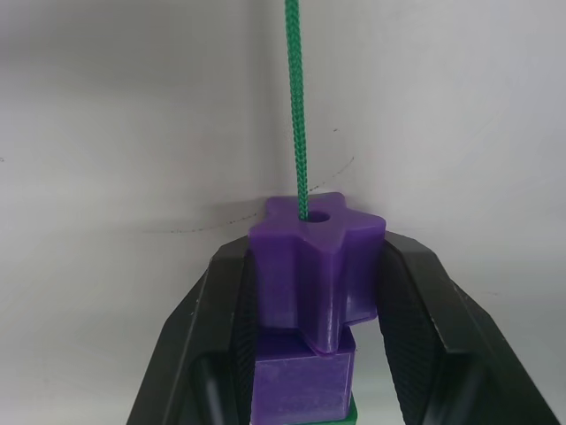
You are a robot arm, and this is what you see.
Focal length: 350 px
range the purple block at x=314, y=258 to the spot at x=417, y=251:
2.3 cm.
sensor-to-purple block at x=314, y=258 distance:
7.7 cm.
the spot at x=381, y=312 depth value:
8.6 cm.
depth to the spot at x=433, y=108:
8.8 cm.
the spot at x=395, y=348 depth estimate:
7.7 cm.
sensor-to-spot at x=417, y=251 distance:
7.6 cm.
